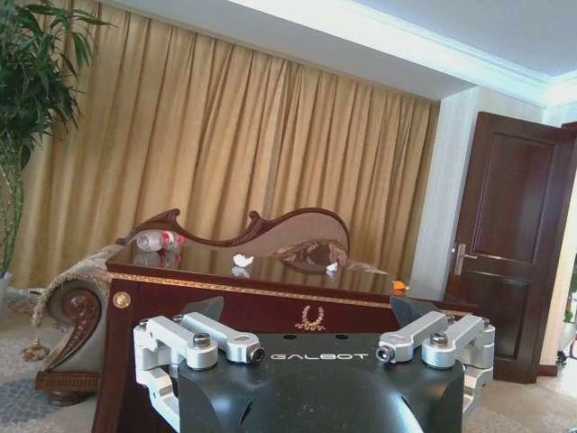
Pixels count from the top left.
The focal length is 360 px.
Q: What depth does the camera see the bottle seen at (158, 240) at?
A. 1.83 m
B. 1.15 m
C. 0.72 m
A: B. 1.15 m
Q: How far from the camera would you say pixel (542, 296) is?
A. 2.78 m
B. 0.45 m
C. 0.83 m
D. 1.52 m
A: A. 2.78 m
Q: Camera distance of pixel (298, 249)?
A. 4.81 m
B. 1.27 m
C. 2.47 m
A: C. 2.47 m
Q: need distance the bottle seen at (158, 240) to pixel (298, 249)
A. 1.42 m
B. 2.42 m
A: A. 1.42 m
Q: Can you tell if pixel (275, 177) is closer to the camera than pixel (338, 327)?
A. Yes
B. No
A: B. No
